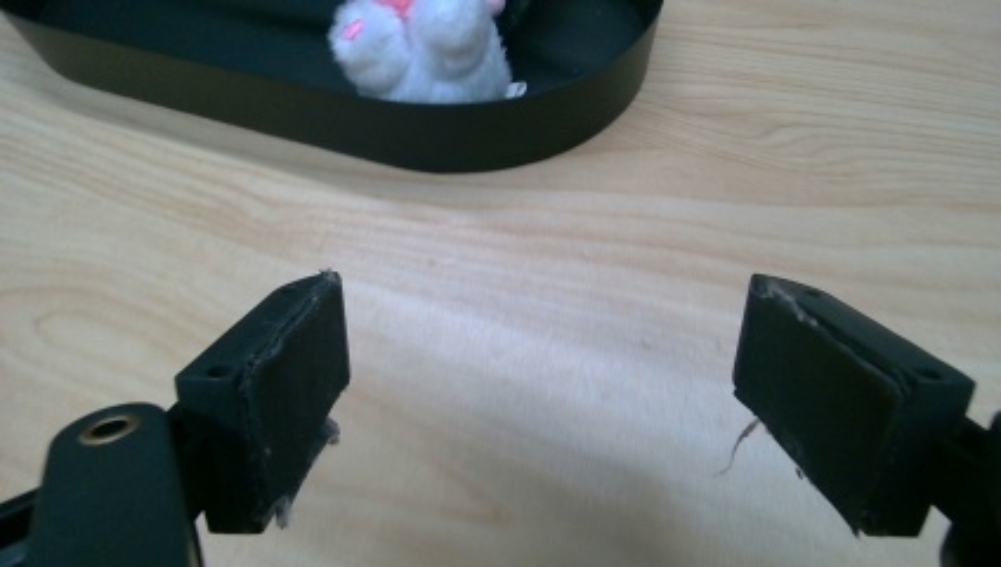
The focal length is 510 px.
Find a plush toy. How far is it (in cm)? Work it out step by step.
Pixel: (419, 50)
Opposite edges: (334, 51), (504, 51)
Span in pixels = 504 - 334 = 170 px
True span ~ 5.2 cm
Depth = focal length * true span / span in pixels = 510 * 5.2 / 170 = 15.6 cm
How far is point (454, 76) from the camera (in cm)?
15.6
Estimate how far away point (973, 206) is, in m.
0.165
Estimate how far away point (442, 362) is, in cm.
14.4
